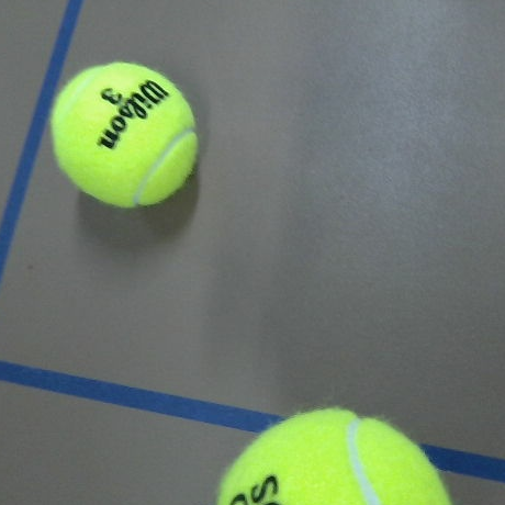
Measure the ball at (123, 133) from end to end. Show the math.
True size ≈ 6.8 cm
Opposite edges: (114, 62), (133, 207)
Size in the image = √((133 - 114)² + (207 - 62)²) = 146 px
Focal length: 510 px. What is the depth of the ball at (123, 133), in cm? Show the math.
Distance from the camera = focal length × true size / size in the image = 510 × 6.8 / 146 = 23.8 cm
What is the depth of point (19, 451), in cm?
26.2
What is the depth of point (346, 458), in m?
0.129
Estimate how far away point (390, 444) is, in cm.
13.6
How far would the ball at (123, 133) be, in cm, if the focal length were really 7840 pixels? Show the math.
Distance from the camera = focal length × true size / size in the image = 7840 × 6.8 / 146 = 365.2 cm
